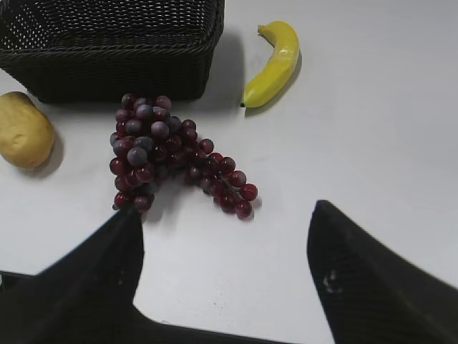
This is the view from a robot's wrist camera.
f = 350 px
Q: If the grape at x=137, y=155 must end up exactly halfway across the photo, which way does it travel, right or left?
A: right
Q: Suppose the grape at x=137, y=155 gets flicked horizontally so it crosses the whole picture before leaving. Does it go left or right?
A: right
